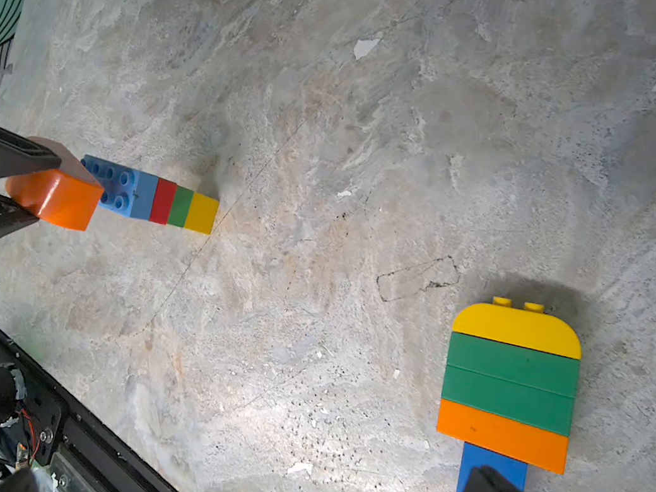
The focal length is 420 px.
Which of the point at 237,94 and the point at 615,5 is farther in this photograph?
the point at 237,94

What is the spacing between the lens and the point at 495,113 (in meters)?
0.321

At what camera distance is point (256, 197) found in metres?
0.378

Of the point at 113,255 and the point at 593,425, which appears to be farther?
the point at 113,255

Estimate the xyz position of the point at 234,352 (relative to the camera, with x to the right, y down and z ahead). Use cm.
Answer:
(-8.4, 8.8, 36.6)

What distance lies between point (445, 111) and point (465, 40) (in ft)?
0.163

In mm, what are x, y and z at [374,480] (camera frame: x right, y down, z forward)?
(30, 156, 315)

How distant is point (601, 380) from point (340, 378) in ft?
0.510

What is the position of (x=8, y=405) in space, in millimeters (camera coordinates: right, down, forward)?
(-370, 173, 428)

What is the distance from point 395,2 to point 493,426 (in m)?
0.293

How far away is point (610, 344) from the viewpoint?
0.283m

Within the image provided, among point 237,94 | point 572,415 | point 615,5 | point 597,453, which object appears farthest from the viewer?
point 237,94

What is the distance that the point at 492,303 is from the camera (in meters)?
0.306

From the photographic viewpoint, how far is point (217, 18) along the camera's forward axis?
0.421 m

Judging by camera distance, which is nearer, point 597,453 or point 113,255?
point 597,453

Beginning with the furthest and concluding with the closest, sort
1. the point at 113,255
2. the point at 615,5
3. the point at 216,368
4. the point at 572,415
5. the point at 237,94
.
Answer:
the point at 113,255 > the point at 237,94 > the point at 216,368 > the point at 615,5 > the point at 572,415

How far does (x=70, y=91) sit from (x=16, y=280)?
0.794ft

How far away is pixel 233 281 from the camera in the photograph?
1.234 feet

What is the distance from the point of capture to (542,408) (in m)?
0.261

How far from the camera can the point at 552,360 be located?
262mm

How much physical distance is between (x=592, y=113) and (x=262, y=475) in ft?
1.091

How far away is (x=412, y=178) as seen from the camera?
1.095 ft

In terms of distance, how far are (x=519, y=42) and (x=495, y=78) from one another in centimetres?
2.5
